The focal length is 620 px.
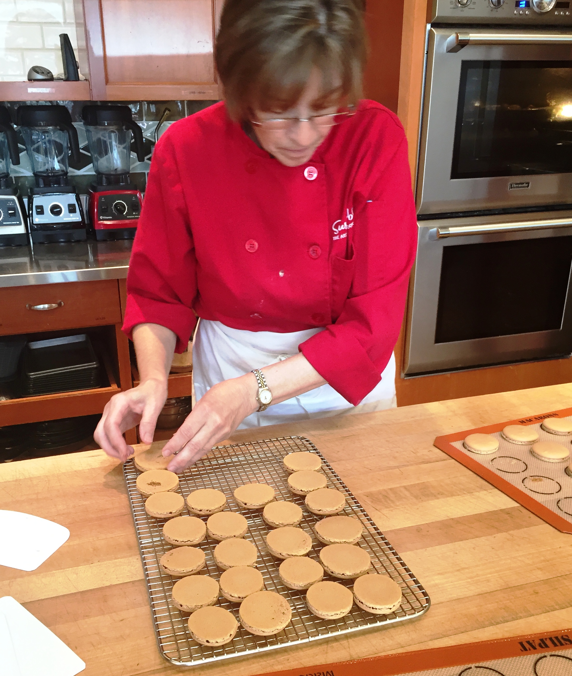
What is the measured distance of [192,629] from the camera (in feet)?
2.28

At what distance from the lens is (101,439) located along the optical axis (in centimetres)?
96

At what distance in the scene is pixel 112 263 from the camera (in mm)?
1936

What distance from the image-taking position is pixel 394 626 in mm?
719

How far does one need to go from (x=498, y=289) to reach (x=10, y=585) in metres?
1.89

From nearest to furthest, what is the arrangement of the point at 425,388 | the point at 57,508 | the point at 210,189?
the point at 57,508
the point at 210,189
the point at 425,388

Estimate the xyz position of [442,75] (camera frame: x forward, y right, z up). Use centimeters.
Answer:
(191, 48, 81)

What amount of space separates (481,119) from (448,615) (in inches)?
66.6

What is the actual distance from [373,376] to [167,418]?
138cm

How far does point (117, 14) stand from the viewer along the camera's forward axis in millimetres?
1959

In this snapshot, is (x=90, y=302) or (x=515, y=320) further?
(x=515, y=320)

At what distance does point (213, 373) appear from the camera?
140 centimetres

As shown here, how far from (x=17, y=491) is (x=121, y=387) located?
113 centimetres

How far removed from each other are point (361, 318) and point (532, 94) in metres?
1.40

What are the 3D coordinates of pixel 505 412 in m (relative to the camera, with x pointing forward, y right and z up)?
(1.23, 0.44, -0.15)

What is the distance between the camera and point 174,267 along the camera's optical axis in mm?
1207

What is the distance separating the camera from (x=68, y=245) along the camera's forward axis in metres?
2.16

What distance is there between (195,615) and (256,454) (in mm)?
384

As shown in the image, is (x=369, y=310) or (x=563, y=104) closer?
(x=369, y=310)

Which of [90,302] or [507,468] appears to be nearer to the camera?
[507,468]

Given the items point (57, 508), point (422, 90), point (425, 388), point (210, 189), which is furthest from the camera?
point (425, 388)

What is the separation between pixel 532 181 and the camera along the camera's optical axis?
211cm

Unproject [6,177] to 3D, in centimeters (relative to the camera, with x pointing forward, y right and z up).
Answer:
(223, -101, 58)
